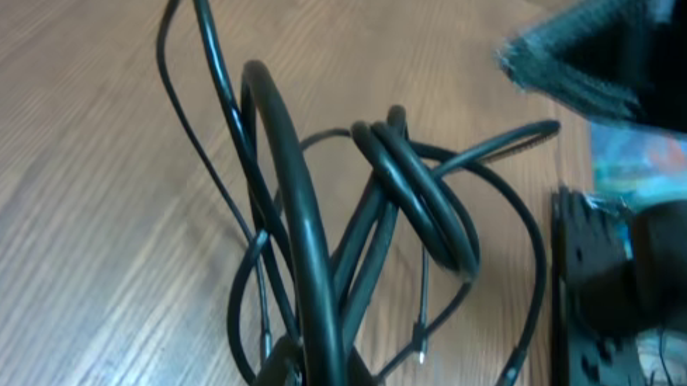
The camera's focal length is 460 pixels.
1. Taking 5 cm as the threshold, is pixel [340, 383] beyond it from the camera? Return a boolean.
true
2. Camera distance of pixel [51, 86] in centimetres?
By my estimate, pixel [51, 86] is 41.7 cm from the camera.
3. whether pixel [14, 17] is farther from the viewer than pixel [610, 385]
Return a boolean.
true
